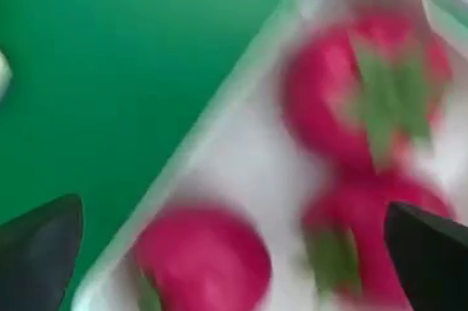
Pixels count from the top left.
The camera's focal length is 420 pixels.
How far must you still advance to be level with the white tray located at column 211, row 166, in m? Leave out the unit. -> 0.120
How far do I need to slide sideways to line up with the white tray located at column 211, row 166, in m? Leave out the unit. Positive means right. -> -0.003
